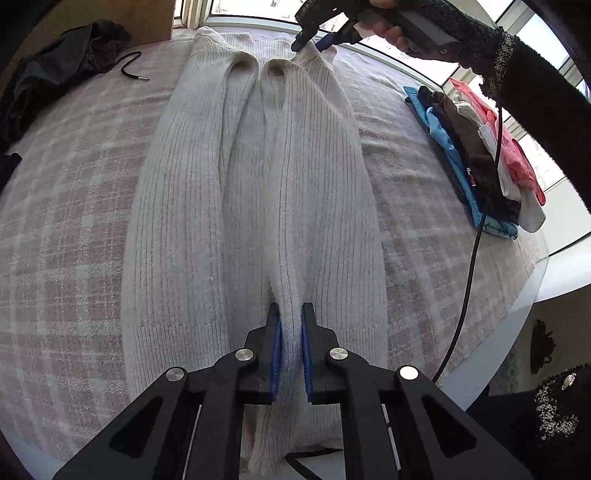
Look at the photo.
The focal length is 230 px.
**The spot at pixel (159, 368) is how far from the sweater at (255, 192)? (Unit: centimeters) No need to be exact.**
approx. 13 cm

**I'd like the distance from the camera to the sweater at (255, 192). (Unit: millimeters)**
approx. 156 mm

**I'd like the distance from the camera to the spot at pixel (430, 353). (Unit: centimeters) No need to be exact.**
approx. 17 cm

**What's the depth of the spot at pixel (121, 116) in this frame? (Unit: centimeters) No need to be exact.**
approx. 14 cm

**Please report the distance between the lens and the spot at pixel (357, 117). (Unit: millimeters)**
approx. 253 mm

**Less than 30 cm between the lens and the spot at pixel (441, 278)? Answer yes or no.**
yes

